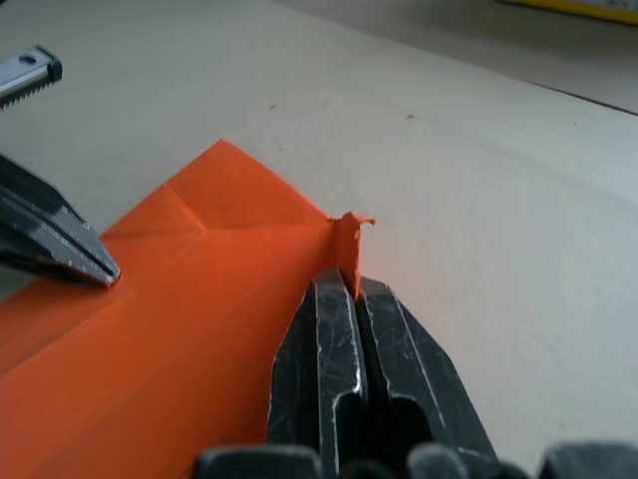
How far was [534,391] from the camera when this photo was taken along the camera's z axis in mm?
96

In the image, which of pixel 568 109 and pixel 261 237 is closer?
pixel 261 237

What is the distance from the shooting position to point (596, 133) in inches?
6.11

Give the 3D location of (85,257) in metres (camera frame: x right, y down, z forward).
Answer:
(-0.079, 0.007, 0.131)

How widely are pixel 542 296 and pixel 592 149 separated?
75 millimetres

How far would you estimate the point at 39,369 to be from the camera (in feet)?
0.384

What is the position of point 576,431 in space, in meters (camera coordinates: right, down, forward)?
(0.060, 0.046, 0.090)

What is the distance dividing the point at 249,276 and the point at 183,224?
39 millimetres

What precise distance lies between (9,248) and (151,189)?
0.187 ft

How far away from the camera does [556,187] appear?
13.9 centimetres

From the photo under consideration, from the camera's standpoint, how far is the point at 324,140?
0.173 m

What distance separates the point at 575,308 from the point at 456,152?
7.5 cm

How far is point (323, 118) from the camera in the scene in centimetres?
18.4

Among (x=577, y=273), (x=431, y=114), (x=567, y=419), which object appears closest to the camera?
(x=567, y=419)

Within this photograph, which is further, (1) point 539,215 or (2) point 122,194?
(2) point 122,194

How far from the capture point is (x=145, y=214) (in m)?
0.156

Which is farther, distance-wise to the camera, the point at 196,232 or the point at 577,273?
the point at 196,232

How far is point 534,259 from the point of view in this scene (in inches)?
4.75

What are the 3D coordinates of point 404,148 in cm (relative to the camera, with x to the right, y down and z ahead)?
(3.5, -3.7, 16.3)

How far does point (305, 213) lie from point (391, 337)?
80 mm

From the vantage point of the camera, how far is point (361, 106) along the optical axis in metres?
0.187

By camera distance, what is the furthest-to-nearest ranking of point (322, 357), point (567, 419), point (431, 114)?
point (431, 114) > point (567, 419) > point (322, 357)

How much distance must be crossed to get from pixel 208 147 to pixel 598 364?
0.165 m
